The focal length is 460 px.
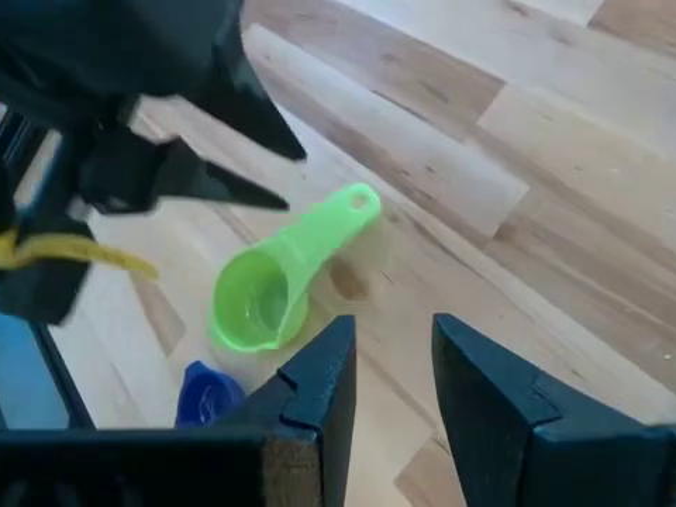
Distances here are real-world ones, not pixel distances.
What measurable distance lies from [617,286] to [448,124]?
0.434 ft

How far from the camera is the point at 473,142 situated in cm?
26.8

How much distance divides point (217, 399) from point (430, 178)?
210mm

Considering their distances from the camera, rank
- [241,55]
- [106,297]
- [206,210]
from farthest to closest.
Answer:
[106,297], [206,210], [241,55]

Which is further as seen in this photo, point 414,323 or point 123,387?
point 123,387

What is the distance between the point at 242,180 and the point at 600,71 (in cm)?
19.6

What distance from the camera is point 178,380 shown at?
361mm

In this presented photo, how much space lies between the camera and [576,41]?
246 mm

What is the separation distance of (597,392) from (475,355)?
17.2 centimetres

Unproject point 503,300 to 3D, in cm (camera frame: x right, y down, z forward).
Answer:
(8.9, 2.5, 24.3)

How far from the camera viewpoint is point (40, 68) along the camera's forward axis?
143mm

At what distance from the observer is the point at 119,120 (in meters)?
0.165

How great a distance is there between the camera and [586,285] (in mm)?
223

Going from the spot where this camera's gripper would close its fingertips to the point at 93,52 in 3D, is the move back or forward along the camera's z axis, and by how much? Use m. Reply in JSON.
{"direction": "forward", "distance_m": 0.022}

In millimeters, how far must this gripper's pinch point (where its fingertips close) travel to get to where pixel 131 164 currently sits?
116

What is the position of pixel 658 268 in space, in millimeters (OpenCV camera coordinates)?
(151, 7, 208)

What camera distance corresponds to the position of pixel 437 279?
0.264m

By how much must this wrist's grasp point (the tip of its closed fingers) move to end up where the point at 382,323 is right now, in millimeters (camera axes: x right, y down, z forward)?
(12, 24, 169)

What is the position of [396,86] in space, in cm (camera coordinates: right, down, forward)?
(3.9, -11.1, 30.3)

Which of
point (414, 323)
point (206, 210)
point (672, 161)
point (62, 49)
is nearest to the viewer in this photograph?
point (62, 49)

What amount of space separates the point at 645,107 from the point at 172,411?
14.57 inches

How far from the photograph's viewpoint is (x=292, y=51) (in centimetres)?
36.1

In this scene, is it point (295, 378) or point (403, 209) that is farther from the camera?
point (403, 209)

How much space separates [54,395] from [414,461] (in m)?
0.373

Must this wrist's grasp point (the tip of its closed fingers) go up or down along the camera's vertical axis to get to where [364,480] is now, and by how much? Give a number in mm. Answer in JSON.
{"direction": "down", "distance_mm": 114}

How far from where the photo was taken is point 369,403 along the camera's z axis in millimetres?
273

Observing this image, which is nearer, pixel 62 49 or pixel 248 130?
pixel 62 49
